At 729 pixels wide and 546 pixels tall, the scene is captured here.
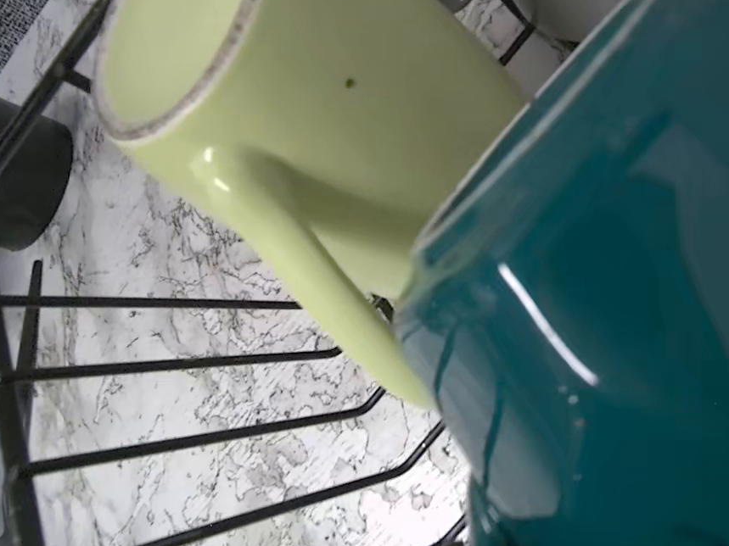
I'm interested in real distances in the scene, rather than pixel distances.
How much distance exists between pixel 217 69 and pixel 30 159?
383 mm

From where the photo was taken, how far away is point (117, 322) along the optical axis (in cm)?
37.0

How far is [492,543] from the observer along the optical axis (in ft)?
0.245

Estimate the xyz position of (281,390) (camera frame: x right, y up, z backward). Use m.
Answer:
(-0.034, -0.049, -0.274)

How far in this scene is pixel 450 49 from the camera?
12.2 centimetres

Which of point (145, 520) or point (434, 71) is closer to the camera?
point (434, 71)

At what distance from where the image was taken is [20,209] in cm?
43.8

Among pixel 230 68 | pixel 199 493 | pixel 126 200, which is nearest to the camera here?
pixel 230 68

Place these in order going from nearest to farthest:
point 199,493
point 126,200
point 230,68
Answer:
point 230,68 → point 199,493 → point 126,200

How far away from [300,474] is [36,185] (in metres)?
0.295

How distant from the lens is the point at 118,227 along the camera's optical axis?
0.398 m

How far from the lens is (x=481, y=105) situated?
0.412ft

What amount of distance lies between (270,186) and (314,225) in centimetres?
1.2

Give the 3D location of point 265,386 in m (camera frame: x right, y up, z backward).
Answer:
(-0.042, -0.048, -0.281)

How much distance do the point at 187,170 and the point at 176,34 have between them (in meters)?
0.025

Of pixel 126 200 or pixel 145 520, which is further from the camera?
pixel 126 200

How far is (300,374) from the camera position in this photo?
0.883 feet

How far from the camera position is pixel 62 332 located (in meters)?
0.407

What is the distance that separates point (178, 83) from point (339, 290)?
0.045 metres

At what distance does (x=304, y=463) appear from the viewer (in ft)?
0.834

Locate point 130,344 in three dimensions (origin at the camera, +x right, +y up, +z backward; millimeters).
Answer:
(-124, -37, -356)
